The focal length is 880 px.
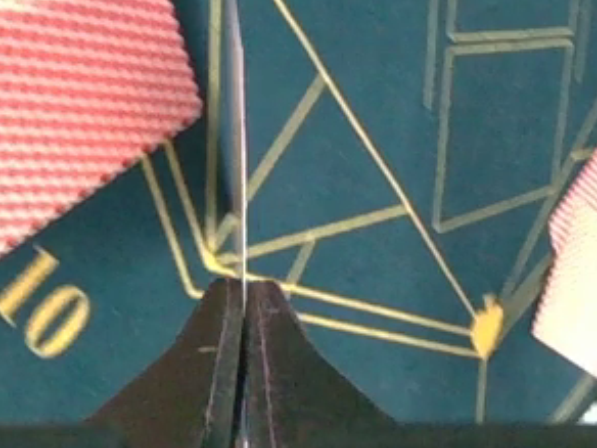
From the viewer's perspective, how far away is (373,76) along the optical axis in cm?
25.3

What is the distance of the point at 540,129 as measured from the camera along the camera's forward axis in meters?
0.339

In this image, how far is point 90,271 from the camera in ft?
0.625

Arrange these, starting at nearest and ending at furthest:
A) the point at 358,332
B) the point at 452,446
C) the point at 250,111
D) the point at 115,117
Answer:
the point at 452,446 < the point at 115,117 < the point at 250,111 < the point at 358,332

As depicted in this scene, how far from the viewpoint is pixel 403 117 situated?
0.269 m

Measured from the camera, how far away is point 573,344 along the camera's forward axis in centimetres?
40.5

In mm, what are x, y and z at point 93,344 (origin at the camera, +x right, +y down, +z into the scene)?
(-46, 27, 196)

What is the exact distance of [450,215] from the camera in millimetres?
303

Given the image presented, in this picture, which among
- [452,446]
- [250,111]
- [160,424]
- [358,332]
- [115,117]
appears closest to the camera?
[452,446]

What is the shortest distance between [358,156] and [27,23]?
0.376 feet

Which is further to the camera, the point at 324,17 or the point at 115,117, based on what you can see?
the point at 324,17

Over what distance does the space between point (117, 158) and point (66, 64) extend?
2.5 centimetres

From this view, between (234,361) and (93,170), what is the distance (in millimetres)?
92

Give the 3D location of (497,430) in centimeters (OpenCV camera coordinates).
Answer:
(0.8, 0.8, 3.5)

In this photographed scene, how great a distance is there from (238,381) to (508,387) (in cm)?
28.1

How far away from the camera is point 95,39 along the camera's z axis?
178 mm

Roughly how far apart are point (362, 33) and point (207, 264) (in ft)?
0.263

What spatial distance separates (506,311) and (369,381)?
8.8 centimetres

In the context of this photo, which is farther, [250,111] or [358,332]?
[358,332]

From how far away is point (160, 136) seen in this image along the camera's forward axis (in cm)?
19.7

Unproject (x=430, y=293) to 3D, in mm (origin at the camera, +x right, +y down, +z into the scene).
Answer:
(44, 23, 302)

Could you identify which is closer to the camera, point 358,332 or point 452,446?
point 452,446

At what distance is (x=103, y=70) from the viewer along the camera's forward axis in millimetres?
181
